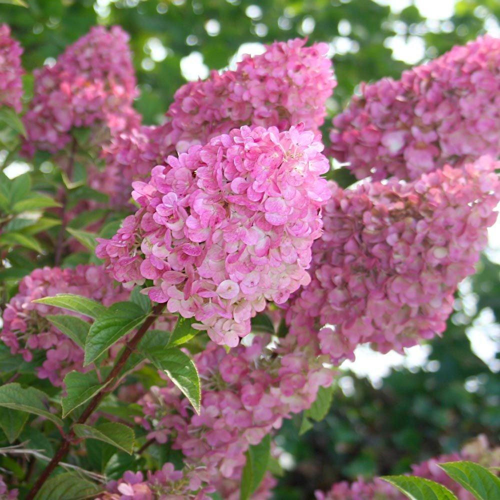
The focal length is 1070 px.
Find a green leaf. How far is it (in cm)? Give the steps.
Position in the image: (75, 304)
Opposite edges: (33, 300), (107, 310)
Span in pixels = √((107 − 33)² + (310 − 300)²) = 75 px
True span ≈ 6.3 cm
Distance from the camera = focal length × true span / span in pixels = 1070 × 6.3 / 75 = 89.9 cm
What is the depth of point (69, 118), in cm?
131.8
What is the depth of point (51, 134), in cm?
132.4
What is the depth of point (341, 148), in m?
1.162
